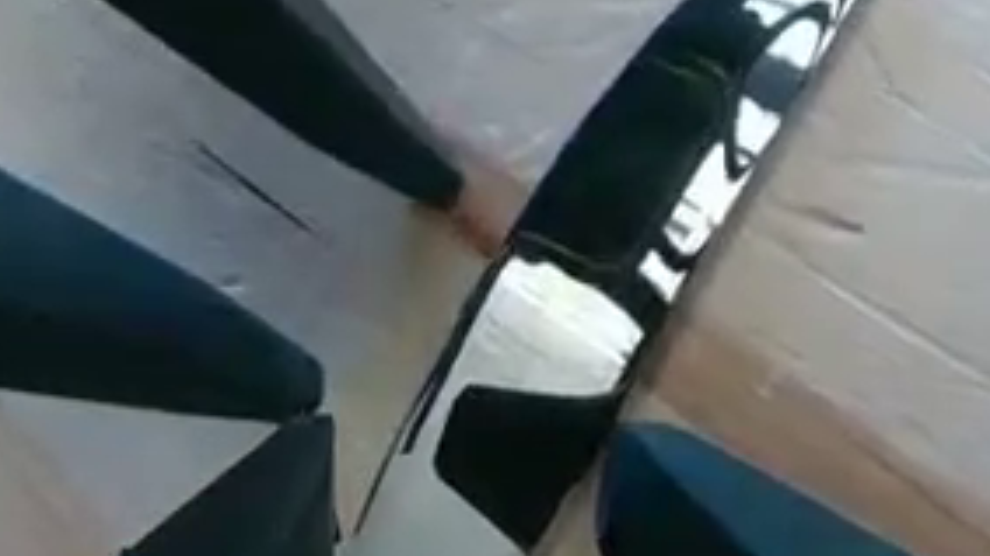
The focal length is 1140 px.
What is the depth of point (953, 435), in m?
0.091
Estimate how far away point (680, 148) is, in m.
0.104
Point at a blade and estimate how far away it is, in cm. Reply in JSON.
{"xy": [634, 201], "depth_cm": 10.7}
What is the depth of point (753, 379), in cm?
10.1
